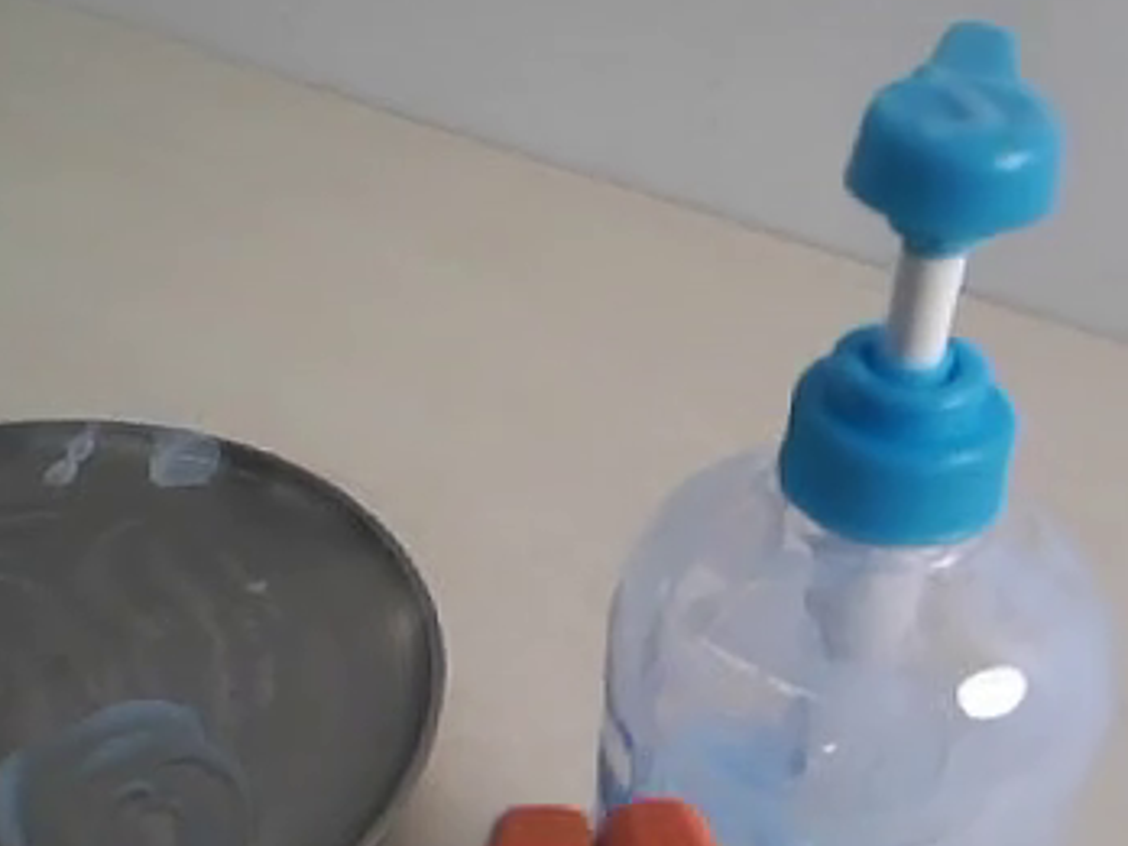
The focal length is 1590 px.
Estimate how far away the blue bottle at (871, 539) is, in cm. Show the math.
Physical span ≈ 7.3 cm
Edge pixels: (691, 479), (1102, 618)
Span in pixels = √((1102 − 691)² + (618 − 479)²) = 434 px
Depth = focal length × physical span / span in pixels = 1590 × 7.3 / 434 = 26.7 cm
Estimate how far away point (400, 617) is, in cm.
51.0
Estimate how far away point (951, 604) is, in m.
0.255
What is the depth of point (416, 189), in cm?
78.6
